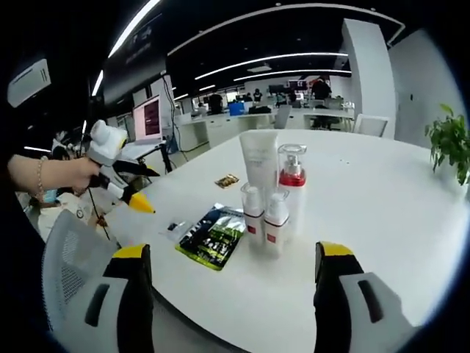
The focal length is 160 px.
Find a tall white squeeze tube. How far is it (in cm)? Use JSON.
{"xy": [258, 143], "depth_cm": 21.6}
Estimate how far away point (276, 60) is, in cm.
423.2
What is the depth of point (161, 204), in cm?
44.5
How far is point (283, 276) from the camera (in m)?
0.19
